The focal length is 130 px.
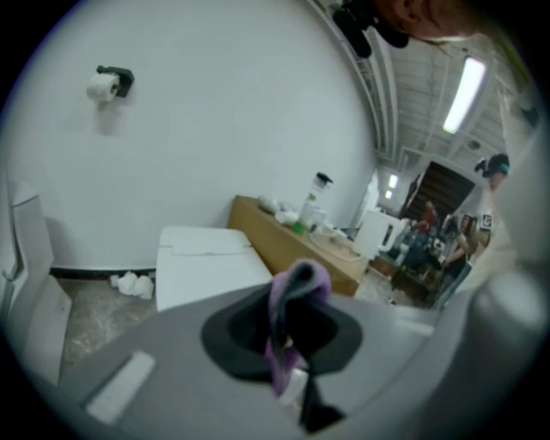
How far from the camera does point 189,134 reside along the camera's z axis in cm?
48.3

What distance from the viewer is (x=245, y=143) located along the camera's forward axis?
68.7 cm

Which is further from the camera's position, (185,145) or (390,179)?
(390,179)

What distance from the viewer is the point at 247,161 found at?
0.756 m

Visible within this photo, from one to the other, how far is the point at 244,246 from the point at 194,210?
0.378 m

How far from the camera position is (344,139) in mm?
1344

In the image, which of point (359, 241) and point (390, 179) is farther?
point (390, 179)

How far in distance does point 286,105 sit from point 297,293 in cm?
105.5

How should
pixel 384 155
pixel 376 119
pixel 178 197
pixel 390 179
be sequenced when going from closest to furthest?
1. pixel 178 197
2. pixel 376 119
3. pixel 384 155
4. pixel 390 179

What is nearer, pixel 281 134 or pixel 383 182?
pixel 281 134

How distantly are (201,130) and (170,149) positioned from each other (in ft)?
0.576

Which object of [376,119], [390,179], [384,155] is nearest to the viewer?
[376,119]

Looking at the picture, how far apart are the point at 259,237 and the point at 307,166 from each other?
2.870ft

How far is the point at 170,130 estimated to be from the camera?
418 millimetres

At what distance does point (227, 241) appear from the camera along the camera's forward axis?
0.567 meters

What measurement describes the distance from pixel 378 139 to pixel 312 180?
2176mm

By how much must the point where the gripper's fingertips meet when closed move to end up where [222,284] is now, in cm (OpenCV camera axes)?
(-17.4, 14.4, 24.8)

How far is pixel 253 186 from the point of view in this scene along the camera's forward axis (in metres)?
0.870

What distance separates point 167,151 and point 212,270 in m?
0.575

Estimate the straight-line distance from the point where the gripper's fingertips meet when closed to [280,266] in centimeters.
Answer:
41.6

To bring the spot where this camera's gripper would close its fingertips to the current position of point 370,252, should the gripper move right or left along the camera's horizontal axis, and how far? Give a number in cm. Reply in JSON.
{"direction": "right", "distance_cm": 47.6}

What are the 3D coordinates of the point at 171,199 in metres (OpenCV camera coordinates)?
(-0.546, -0.111, 0.562)

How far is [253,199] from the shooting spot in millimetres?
856

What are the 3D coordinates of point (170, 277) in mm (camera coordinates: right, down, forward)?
(-300, 160, 291)

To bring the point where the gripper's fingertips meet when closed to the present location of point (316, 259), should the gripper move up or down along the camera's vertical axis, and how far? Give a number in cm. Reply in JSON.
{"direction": "down", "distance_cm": 7.5}

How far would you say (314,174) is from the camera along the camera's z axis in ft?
4.173

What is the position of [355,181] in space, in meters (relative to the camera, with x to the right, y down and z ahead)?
(1.538, -0.766, 2.230)
